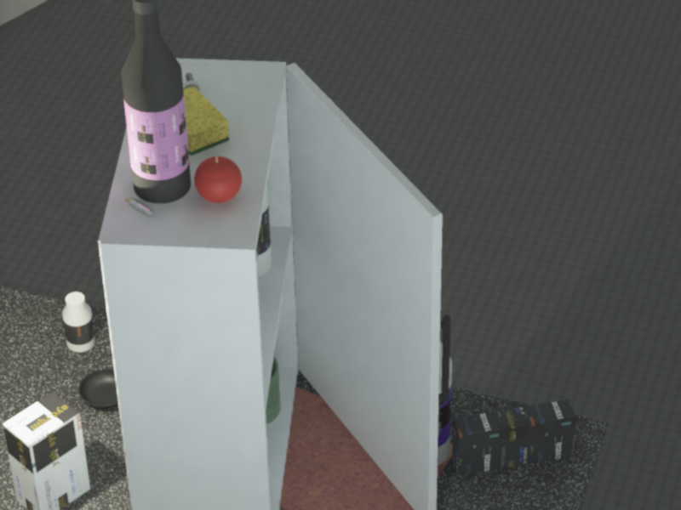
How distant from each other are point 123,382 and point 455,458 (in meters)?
0.593

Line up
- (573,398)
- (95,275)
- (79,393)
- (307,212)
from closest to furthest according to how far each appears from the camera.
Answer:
(307,212) < (79,393) < (573,398) < (95,275)

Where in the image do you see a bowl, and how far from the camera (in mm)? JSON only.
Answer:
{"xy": [99, 389], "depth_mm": 3339}

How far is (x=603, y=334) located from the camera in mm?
4699

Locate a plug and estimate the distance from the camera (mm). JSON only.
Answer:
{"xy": [140, 207], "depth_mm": 2723}

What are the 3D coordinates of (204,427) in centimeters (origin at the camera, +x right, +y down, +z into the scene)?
(-18.7, 23.9, 289.9)

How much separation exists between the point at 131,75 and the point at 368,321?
60.3 centimetres

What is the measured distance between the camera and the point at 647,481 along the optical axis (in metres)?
4.368

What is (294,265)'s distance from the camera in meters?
3.217

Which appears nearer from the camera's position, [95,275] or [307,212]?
[307,212]

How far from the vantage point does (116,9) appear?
223.43 inches

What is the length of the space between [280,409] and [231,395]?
0.442 metres

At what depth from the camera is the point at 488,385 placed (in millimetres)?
4585

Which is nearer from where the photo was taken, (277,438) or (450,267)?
(277,438)

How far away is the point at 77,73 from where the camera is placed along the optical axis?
5.463 m

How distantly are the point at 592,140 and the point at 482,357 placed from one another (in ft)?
2.704

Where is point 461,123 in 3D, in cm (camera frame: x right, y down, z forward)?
(30.4, -33.0, 527.8)

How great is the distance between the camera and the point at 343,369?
10.472ft

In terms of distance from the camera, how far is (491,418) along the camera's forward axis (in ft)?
10.366
